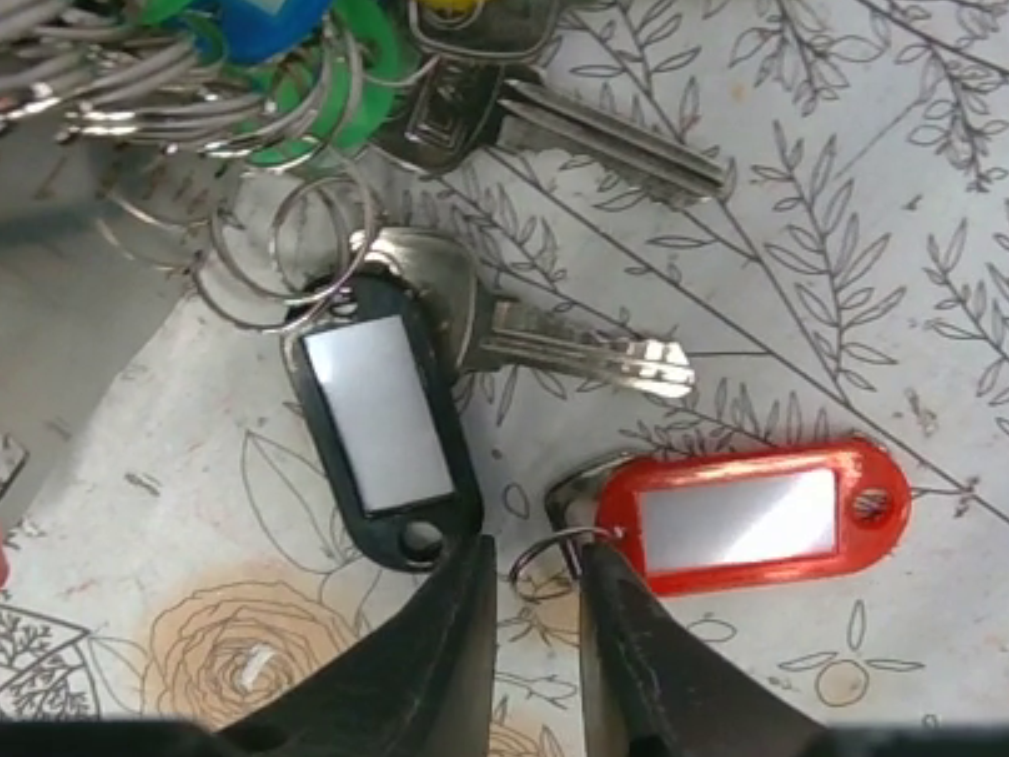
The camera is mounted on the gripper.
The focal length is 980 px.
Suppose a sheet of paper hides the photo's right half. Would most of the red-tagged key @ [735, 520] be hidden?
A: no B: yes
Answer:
B
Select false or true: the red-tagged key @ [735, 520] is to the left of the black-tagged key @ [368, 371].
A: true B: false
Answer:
B
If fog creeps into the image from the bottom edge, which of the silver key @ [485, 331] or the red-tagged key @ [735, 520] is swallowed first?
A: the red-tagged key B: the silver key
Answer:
A
